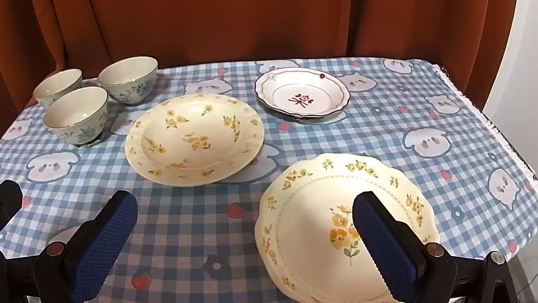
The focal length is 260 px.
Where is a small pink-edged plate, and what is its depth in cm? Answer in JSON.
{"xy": [296, 91], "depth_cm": 51.2}
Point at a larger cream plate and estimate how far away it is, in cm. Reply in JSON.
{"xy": [193, 139], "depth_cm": 40.2}
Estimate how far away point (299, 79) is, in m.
0.53
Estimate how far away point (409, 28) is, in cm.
59.9
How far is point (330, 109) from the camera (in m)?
0.45
